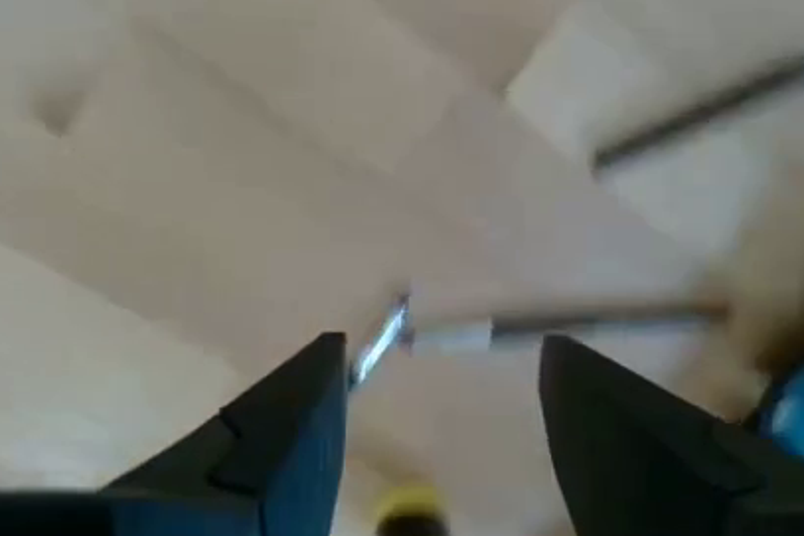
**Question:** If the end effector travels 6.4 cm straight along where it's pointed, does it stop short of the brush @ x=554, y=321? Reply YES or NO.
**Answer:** YES

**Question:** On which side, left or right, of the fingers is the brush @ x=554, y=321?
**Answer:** right

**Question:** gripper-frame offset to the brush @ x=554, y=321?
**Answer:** 5.7 cm to the right, 6.4 cm down and 14.2 cm forward

